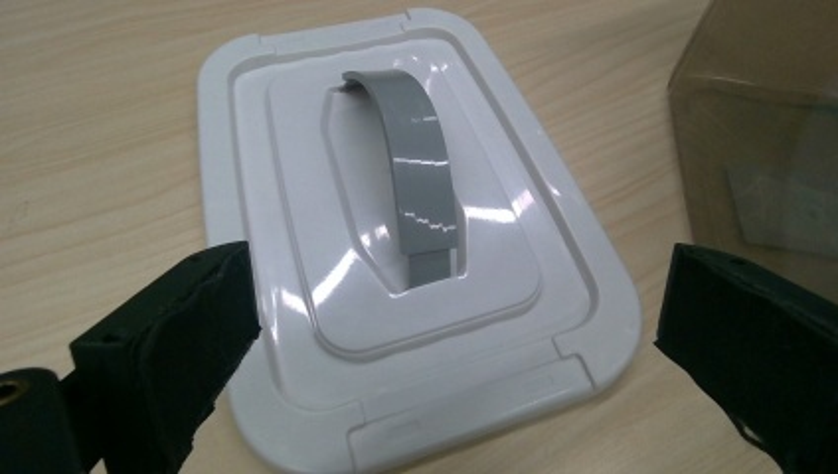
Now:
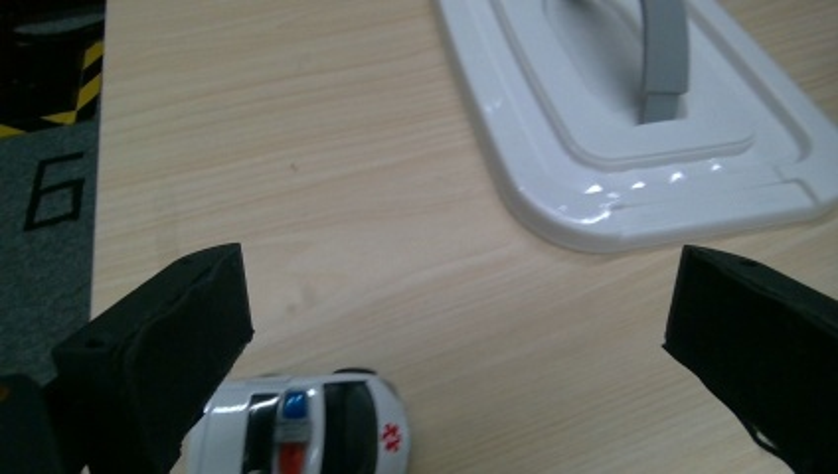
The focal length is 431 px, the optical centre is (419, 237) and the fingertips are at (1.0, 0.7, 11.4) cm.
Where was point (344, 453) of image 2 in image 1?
out of view
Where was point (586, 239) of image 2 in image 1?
out of view
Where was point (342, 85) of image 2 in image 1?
[65, 248]
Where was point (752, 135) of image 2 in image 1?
[537, 287]
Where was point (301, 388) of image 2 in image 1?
out of view
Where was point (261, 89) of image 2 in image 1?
out of view
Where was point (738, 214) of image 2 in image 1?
[507, 411]
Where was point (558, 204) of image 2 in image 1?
[279, 445]
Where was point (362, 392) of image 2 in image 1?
out of view
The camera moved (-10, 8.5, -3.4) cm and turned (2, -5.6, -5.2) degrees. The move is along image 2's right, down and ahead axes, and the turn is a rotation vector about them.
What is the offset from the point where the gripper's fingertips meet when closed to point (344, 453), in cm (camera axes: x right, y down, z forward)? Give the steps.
Match in image 1: out of view, so can't triangulate
Estimated depth ≈ 11.9 cm
Right of the camera = (x - centre x) · depth / focal length = (344 - 419) · 11.9 / 431 = -2.1 cm
Down from the camera = (y - centre y) · depth / focal length = (453 - 237) · 11.9 / 431 = 6.0 cm
Offset = (right, down, depth) - fingertips = (-2.1, 6.0, 11.9) - (1.0, 0.7, 11.4) = (-3.1, 5.3, 0.5) cm
Would the fingertips close on that exact spot? no
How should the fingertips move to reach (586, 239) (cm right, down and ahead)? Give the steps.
Match in image 1: out of view, so can't triangulate
Estimated depth ≈ 18.4 cm
Right of the camera = (x - centre x) · depth / focal length = (586 - 419) · 18.4 / 431 = 7.1 cm
Down from the camera = (y - centre y) · depth / focal length = (239 - 237) · 18.4 / 431 = 0.1 cm
Offset = (right, down, depth) - fingertips = (7.1, 0.1, 18.4) - (1.0, 0.7, 11.4) = (6.1, -0.6, 7.0) cm
Would the fingertips close on that exact spot? no
